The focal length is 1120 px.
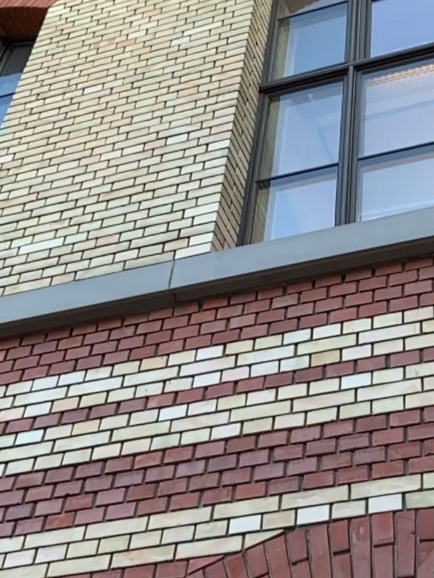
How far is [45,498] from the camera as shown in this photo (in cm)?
450

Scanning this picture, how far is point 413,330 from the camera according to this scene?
14.2 feet

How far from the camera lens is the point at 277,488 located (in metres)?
4.08

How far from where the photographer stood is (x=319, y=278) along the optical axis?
473cm

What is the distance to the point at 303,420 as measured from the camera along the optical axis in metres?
4.26

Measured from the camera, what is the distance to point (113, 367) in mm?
4866

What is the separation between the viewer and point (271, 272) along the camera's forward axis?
484 cm
